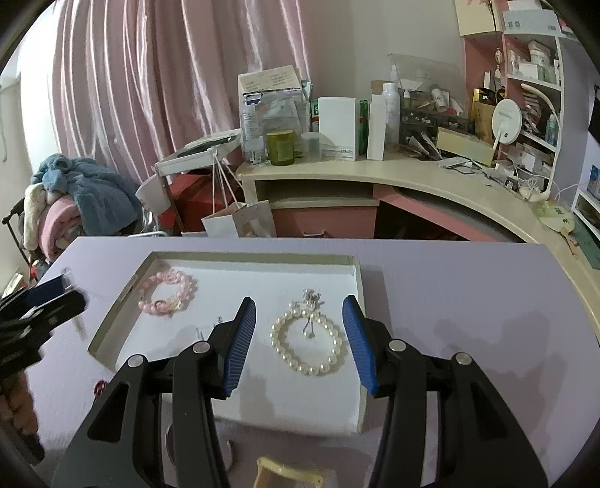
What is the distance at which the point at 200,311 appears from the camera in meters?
0.246

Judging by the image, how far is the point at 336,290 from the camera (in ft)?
0.832

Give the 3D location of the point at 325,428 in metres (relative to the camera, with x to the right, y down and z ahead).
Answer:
(0.021, 0.146, 0.141)

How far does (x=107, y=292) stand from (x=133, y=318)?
107 millimetres

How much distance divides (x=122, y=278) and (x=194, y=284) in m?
0.159

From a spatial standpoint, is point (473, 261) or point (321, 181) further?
point (321, 181)

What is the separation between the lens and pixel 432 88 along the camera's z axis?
0.646m

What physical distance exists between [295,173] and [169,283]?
42.4cm

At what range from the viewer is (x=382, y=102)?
522 mm

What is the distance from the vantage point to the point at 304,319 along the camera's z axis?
9.05 inches

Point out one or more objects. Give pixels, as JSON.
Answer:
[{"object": "yellowish clip", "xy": [287, 474]}, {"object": "pearl bracelet", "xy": [309, 339]}]

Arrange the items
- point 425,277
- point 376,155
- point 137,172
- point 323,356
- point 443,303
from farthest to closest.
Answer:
point 137,172 → point 376,155 → point 425,277 → point 443,303 → point 323,356

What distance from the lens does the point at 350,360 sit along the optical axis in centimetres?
18.8

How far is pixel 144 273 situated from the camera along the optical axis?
0.927 ft

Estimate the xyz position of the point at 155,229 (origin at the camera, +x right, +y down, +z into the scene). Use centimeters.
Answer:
(-56.0, -5.8, 77.3)

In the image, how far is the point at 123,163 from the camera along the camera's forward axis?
94.0 centimetres
